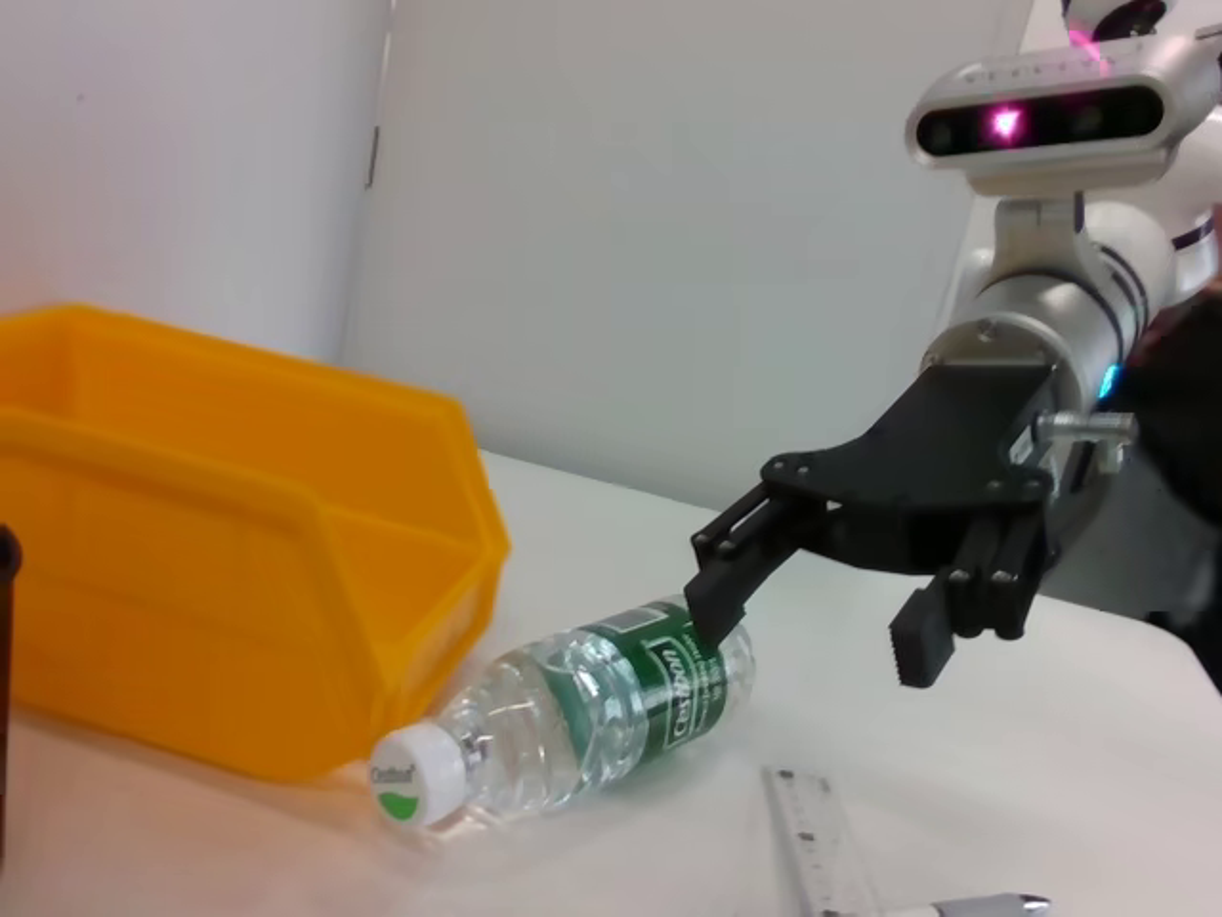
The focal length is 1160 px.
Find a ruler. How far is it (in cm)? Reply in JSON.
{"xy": [816, 851], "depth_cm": 45.0}
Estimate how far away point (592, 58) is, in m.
0.781
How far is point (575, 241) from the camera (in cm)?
82.0
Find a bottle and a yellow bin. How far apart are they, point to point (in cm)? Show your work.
Bottle: at (583, 705), depth ≈ 42.9 cm
Yellow bin: at (264, 543), depth ≈ 38.3 cm
Gap in the image plane ≈ 12.2 cm
Depth gap = 42.9 - 38.3 = 4.6 cm
Distance = sqrt(gap in the image plane^2 + depth gap^2) = sqrt(12.2^2 + 4.6^2) = 13.0 cm
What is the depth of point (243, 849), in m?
0.390
